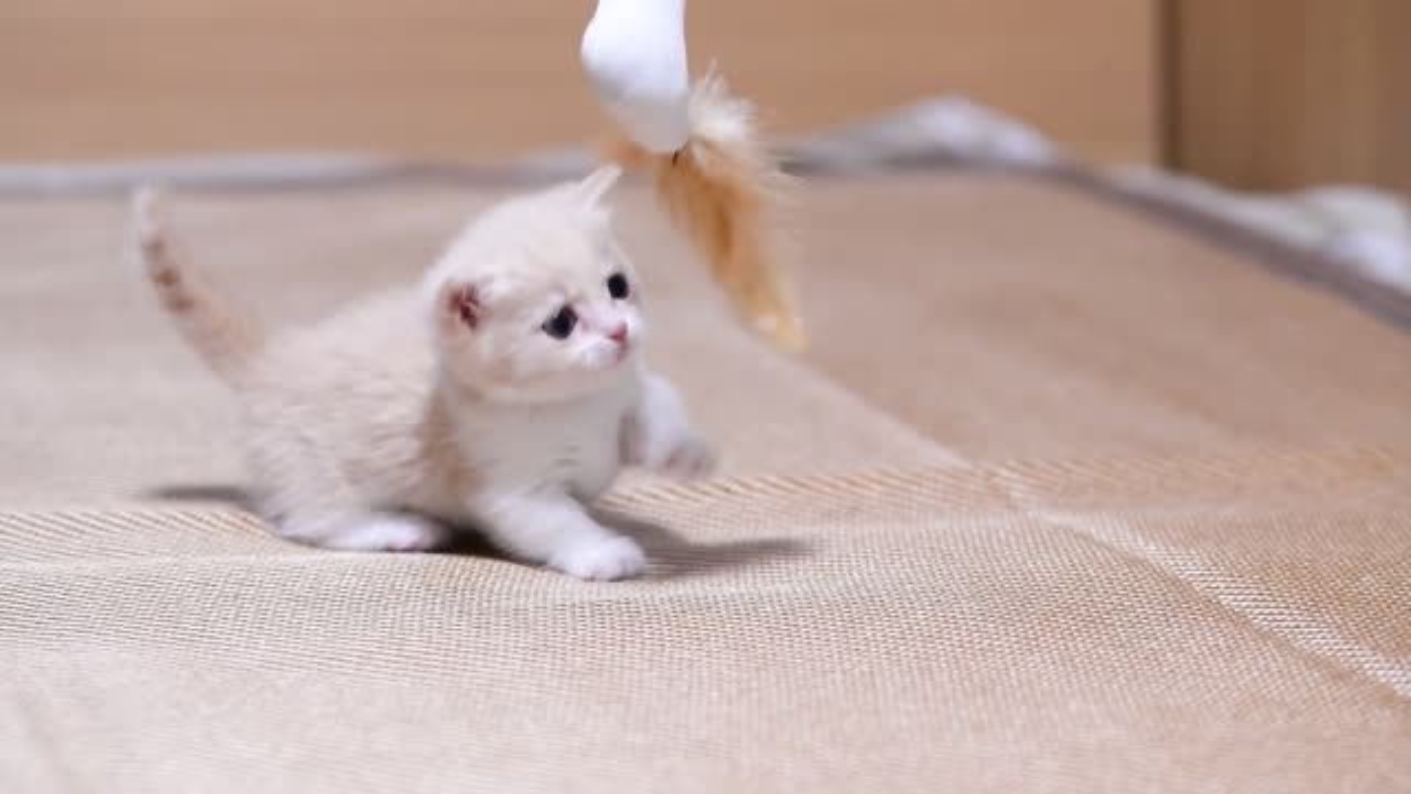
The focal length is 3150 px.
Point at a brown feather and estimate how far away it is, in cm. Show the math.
Location: (726, 206)
Edge pixels: (691, 95), (788, 349)
Size in pixels = sqrt((788 - 691)^2 + (349 - 95)^2) = 272 px
True size ≈ 8.0 cm
Depth = focal length * true size / size in pixels = 3150 * 8.0 / 272 = 92.6 cm
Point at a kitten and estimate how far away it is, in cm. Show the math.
Location: (453, 393)
Edge pixels: (188, 340), (677, 398)
Size in pixels = sqrt((677 - 188)^2 + (398 - 340)^2) = 492 px
True size ≈ 14.5 cm
Depth = focal length * true size / size in pixels = 3150 * 14.5 / 492 = 92.8 cm
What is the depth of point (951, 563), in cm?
92.6
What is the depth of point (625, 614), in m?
0.87
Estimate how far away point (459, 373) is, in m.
0.91
